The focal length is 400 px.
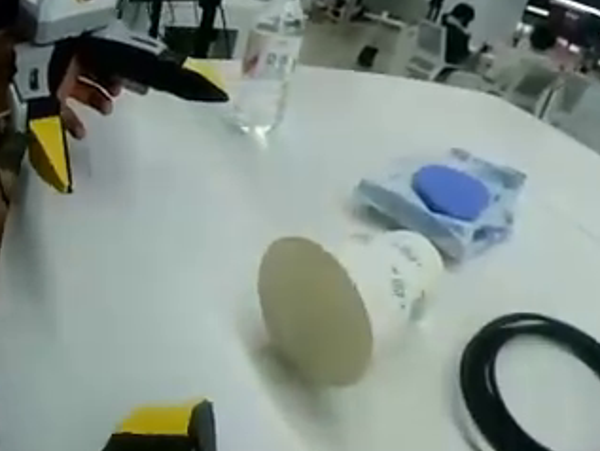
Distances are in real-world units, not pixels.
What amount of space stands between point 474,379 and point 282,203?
0.668 ft

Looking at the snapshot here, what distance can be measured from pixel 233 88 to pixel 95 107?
305 mm

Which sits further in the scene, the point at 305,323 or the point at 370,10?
the point at 370,10

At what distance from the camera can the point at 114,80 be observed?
11.74 inches

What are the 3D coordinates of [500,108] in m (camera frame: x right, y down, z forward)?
(0.500, -0.307, 0.908)

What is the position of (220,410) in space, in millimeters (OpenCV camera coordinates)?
(-42, 84, 173)

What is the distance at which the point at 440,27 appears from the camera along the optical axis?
315.9cm

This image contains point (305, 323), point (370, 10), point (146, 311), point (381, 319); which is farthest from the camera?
point (370, 10)

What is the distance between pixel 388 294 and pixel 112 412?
0.473ft

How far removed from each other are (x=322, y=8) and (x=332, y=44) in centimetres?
73.3

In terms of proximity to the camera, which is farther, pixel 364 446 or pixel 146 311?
pixel 146 311

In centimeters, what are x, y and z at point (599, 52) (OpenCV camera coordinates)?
(261.9, -167.5, 269.2)

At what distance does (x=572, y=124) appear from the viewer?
1.063 m

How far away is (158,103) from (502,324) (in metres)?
0.458

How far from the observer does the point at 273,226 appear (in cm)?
30.4

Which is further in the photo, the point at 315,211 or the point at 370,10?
the point at 370,10

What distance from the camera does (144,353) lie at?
192mm

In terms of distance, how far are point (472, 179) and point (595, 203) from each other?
264mm

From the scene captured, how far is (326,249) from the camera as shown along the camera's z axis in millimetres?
173

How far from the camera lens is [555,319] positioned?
0.255 m

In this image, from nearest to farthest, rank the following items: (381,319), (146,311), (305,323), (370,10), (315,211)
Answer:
(381,319), (305,323), (146,311), (315,211), (370,10)

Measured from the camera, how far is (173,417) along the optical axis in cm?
9.7

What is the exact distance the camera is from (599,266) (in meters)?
0.331
